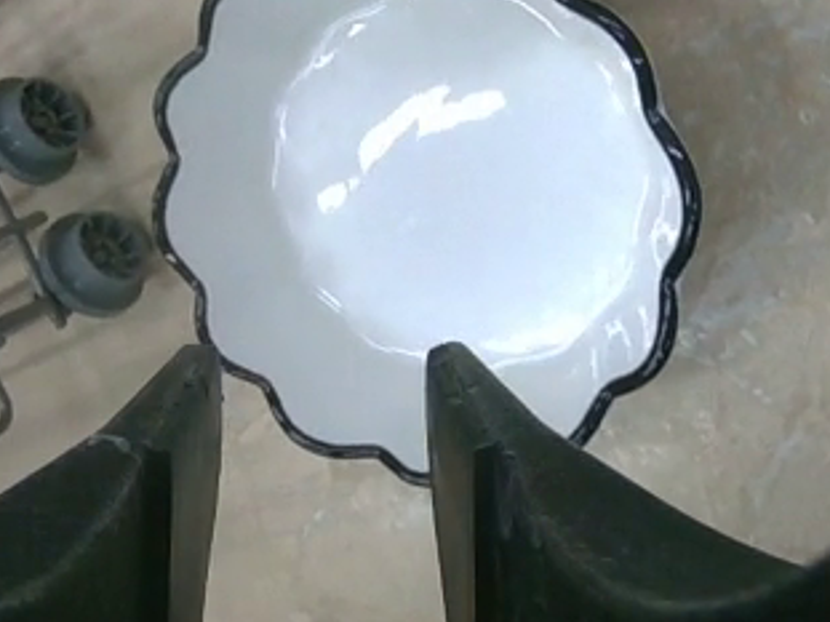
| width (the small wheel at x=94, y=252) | 1.3 in |
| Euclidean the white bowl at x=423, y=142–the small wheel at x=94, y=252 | 4.4 in |
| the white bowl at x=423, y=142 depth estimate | 11.3 in |
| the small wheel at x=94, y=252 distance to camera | 12.9 in |
